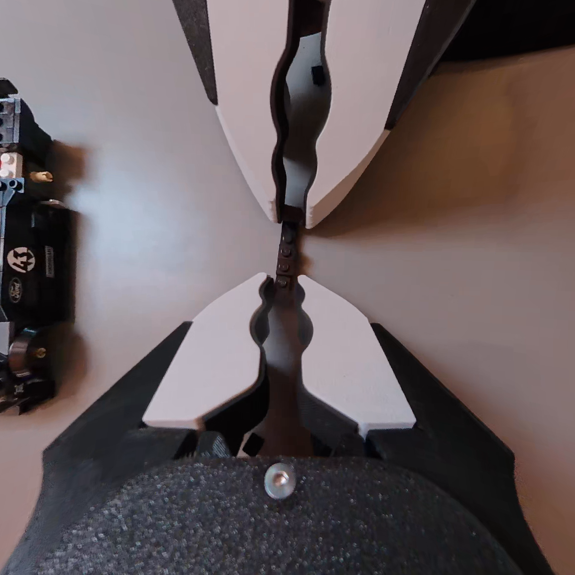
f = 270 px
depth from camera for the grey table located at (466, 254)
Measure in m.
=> 0.146 m from the camera.
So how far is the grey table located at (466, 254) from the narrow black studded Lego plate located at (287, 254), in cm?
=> My estimate is 9.8 cm.
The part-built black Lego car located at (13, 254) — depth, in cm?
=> Close to 13.0 cm.
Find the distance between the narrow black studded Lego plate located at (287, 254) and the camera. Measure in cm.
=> It's roughly 14.3 cm from the lens.
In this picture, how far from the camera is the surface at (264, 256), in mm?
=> It's roughly 151 mm from the lens.
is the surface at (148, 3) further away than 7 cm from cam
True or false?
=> true
